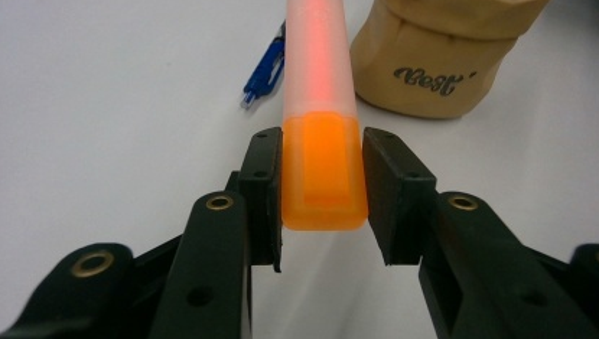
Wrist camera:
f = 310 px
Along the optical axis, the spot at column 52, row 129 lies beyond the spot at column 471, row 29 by 1.6 inches.
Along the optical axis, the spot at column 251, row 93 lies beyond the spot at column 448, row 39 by 2.0 inches.
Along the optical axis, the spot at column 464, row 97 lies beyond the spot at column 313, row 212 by 3.5 inches.
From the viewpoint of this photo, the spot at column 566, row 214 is 6.3 inches away.
